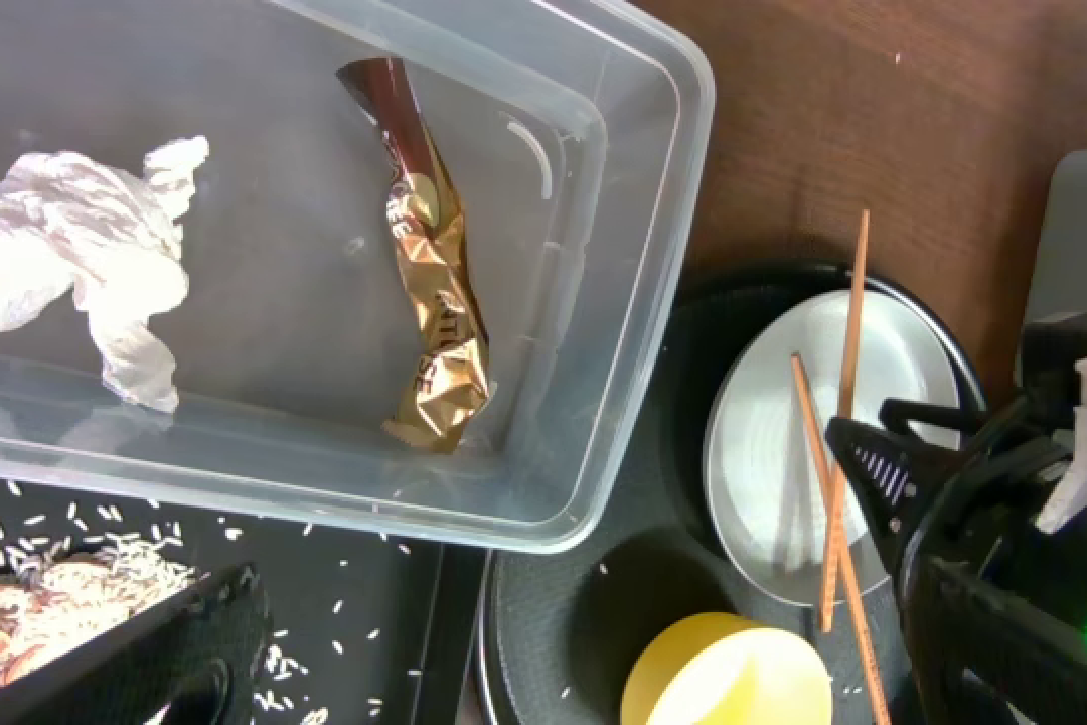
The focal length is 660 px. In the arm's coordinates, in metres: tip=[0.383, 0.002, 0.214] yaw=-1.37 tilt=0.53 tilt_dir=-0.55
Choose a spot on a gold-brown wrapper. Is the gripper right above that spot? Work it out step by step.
Gold-brown wrapper: pixel (449, 393)
Where the gripper would land: (415, 408)
Gap right in the picture ≈ 0.014 m
Gap up in the picture ≈ 0.006 m
Picture right, in the arm's axes = (cos(yaw), sin(yaw)) = (cos(-1.37), sin(-1.37)) = (0.199, -0.980)
Picture up, in the arm's axes = (-sin(yaw), cos(yaw)) = (0.980, 0.199)
Move = gap right * picture right + gap up * picture up = 0.014 * (0.199, -0.980) + 0.006 * (0.980, 0.199) = (0.009, -0.013) m
New position = tip + move = (0.383, 0.002) + (0.009, -0.013) = (0.392, -0.011) m
Distance to move = sqrt(0.009^2 + (-0.013)^2) = 0.016 m
Lined up (within 0.02 m)? 0.016 < 0.02, so yes
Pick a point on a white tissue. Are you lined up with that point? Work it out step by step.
White tissue: pixel (73, 228)
Where the gripper would land: (415, 408)
Gap right in the picture ≈ -0.111 m
Gap up in the picture ≈ 0.066 m
Picture right, in the arm's axes = (cos(yaw), sin(yaw)) = (cos(-1.37), sin(-1.37)) = (0.199, -0.980)
Picture up, in the arm's axes = (-sin(yaw), cos(yaw)) = (0.980, 0.199)
Move = gap right * picture right + gap up * picture up = -0.111 * (0.199, -0.980) + 0.066 * (0.980, 0.199) = (0.043, 0.122) m
New position = tip + move = (0.383, 0.002) + (0.043, 0.122) = (0.426, 0.124) m
Distance to move = sqrt(0.043^2 + 0.122^2) = 0.129 m
Lined up (within 0.02 m)? 0.129 >= 0.02, so no
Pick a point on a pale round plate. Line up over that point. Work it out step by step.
Pale round plate: pixel (771, 520)
Where the gripper would land: (415, 408)
Gap right in the picture ≈ 0.207 m
Gap up in the picture ≈ -0.080 m
Picture right, in the arm's axes = (cos(yaw), sin(yaw)) = (cos(-1.37), sin(-1.37)) = (0.199, -0.980)
Picture up, in the arm's axes = (-sin(yaw), cos(yaw)) = (0.980, 0.199)
Move = gap right * picture right + gap up * picture up = 0.207 * (0.199, -0.980) + (-0.080) * (0.980, 0.199) = (-0.037, -0.219) m
New position = tip + move = (0.383, 0.002) + (-0.037, -0.219) = (0.346, -0.217) m
Distance to move = sqrt((-0.037)^2 + (-0.219)^2) = 0.222 m
Lined up before the move (within 0.02 m)? 0.222 >= 0.02, so no
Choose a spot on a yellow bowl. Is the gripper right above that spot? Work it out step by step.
Yellow bowl: pixel (771, 667)
Where the gripper would land: (415, 408)
Gap right in the picture ≈ 0.195 m
Gap up in the picture ≈ -0.158 m
Picture right, in the arm's axes = (cos(yaw), sin(yaw)) = (cos(-1.37), sin(-1.37)) = (0.199, -0.980)
Picture up, in the arm's axes = (-sin(yaw), cos(yaw)) = (0.980, 0.199)
Move = gap right * picture right + gap up * picture up = 0.195 * (0.199, -0.980) + (-0.158) * (0.980, 0.199) = (-0.116, -0.223) m
New position = tip + move = (0.383, 0.002) + (-0.116, -0.223) = (0.267, -0.221) m
Distance to move = sqrt((-0.116)^2 + (-0.223)^2) = 0.251 m
Lined up (within 0.02 m)? 0.251 >= 0.02, so no
